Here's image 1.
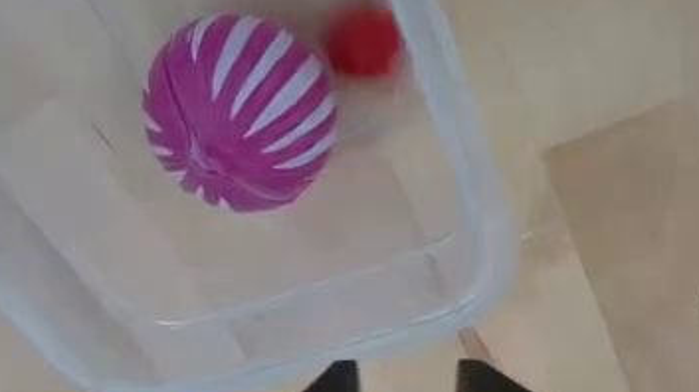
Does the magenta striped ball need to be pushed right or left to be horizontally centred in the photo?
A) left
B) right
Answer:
B
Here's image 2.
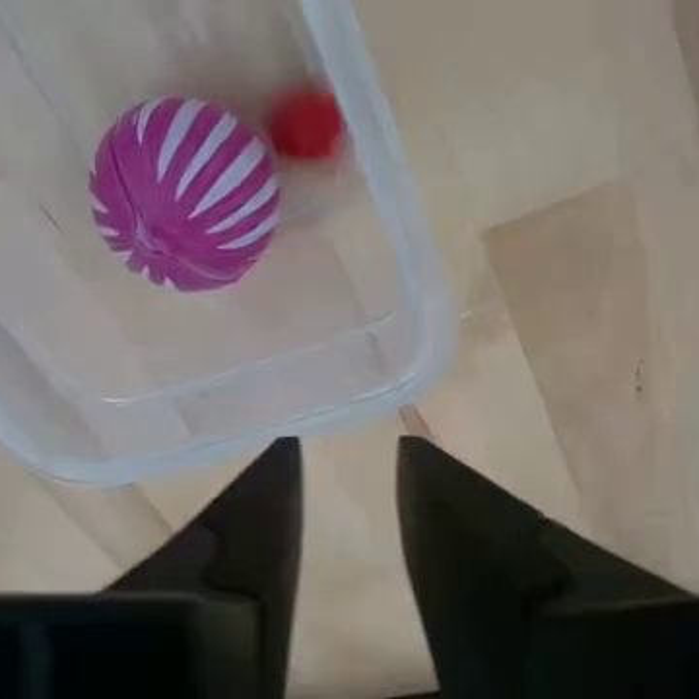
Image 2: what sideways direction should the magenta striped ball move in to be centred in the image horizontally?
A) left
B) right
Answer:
B
